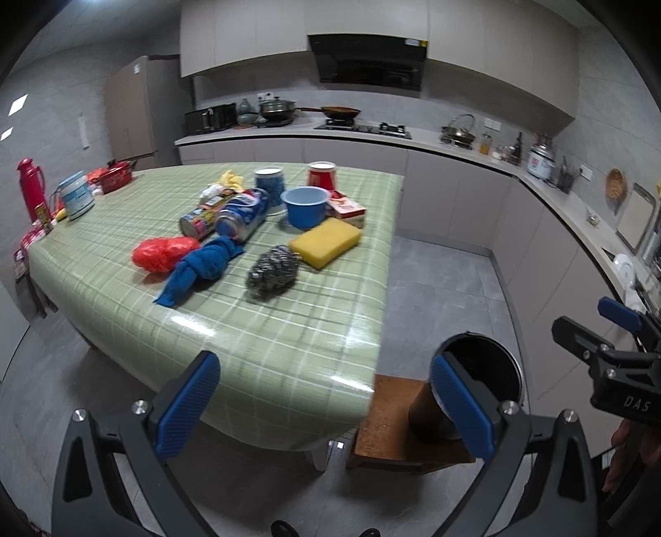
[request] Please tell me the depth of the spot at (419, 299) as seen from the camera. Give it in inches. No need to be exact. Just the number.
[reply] 58
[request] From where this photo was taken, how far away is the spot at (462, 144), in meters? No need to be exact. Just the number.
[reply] 1.55
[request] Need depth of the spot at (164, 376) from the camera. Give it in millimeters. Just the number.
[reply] 252
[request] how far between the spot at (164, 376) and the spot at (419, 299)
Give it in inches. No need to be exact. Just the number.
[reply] 57
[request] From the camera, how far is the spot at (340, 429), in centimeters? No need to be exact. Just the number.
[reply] 21
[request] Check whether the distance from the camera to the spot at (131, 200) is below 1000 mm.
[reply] yes
